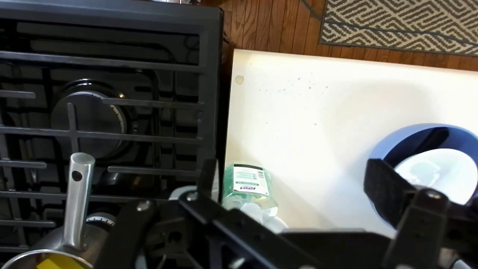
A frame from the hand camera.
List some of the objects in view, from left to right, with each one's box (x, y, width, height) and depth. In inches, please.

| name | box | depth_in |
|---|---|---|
| black gas stove | [0, 0, 223, 263] | 16.4 |
| metal saucepan | [2, 153, 106, 116] | 14.1 |
| green hand sanitizer bottle | [223, 164, 55, 54] | 14.4 |
| patterned rug | [320, 0, 158, 56] | 49.2 |
| white bowl | [395, 148, 83, 57] | 15.6 |

